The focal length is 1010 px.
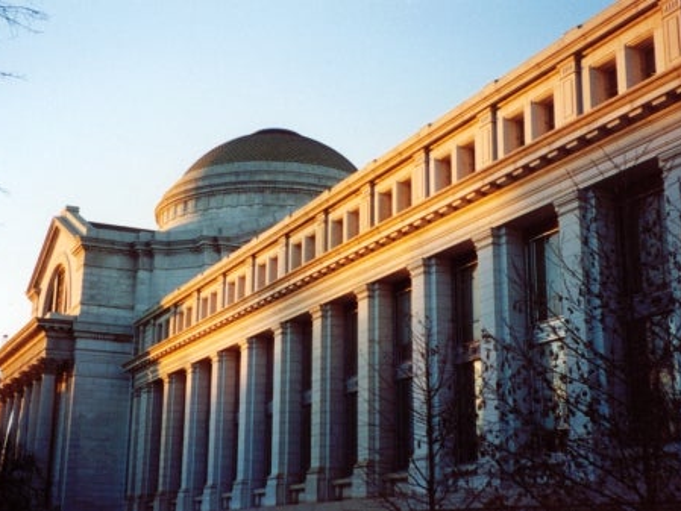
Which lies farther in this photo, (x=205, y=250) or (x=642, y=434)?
(x=205, y=250)

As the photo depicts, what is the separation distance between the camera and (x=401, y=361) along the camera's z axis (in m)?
35.0

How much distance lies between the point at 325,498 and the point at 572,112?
17292 mm

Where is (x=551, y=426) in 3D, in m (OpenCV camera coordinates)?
(5.82, 4.74, 28.19)

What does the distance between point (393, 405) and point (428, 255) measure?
5627 millimetres

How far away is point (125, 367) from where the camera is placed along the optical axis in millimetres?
60218

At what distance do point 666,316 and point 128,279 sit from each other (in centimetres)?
4777

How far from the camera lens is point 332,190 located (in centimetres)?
3869

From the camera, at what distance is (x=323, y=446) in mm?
37527

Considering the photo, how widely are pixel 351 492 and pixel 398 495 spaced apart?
697 centimetres

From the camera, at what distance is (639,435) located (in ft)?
57.0

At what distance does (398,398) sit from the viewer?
3502 centimetres

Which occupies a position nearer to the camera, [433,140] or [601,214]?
[601,214]

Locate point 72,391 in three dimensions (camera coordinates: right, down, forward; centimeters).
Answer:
(-1562, 794, 5872)

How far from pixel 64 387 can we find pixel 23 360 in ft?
21.1

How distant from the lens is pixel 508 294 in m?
28.9

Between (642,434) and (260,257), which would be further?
(260,257)

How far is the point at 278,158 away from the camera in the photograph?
2713 inches

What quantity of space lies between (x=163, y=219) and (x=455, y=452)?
1824 inches

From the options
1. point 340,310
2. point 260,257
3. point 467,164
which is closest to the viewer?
point 467,164

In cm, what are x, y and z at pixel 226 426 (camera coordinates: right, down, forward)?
(-529, 796, 4705)

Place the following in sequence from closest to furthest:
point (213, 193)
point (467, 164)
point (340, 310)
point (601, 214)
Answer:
point (601, 214)
point (467, 164)
point (340, 310)
point (213, 193)

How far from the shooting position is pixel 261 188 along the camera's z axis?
219 feet
